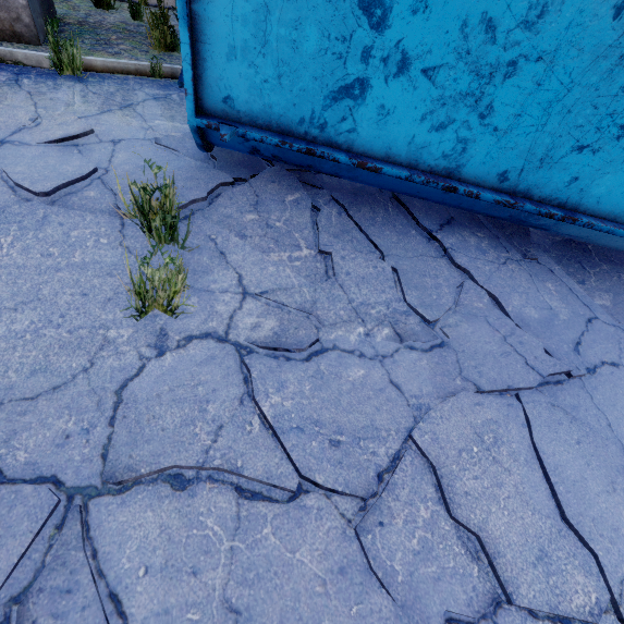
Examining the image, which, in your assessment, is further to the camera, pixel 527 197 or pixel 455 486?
pixel 527 197

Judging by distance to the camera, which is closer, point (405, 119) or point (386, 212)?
point (405, 119)

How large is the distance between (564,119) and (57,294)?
3459 millimetres

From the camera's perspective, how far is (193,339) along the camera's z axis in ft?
7.07

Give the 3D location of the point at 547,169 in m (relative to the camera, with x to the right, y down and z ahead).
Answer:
(1.75, -1.06, 2.63)

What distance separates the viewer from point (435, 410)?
215 centimetres

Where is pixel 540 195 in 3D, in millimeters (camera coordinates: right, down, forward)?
(1809, -920, 2800)

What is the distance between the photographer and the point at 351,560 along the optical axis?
1.50m

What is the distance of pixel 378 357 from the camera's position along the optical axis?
2363 mm

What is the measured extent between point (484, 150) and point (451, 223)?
1073 mm

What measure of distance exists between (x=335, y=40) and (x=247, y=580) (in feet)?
9.63

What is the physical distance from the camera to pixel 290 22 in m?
2.15

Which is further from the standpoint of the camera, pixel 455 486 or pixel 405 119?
pixel 405 119

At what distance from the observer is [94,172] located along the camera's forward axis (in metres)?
3.00

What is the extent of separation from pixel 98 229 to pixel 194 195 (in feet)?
2.67

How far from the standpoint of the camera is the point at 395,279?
294cm

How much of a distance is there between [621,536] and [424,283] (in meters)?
1.91

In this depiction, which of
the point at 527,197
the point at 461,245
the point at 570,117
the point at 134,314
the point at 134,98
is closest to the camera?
the point at 134,314

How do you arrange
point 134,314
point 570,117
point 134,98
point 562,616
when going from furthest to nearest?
1. point 134,98
2. point 570,117
3. point 134,314
4. point 562,616

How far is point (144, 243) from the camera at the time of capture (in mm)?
2545

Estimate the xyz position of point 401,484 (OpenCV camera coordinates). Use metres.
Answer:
(0.46, 0.90, 1.81)

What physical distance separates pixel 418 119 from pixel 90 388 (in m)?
2.70

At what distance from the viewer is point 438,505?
1.78 m
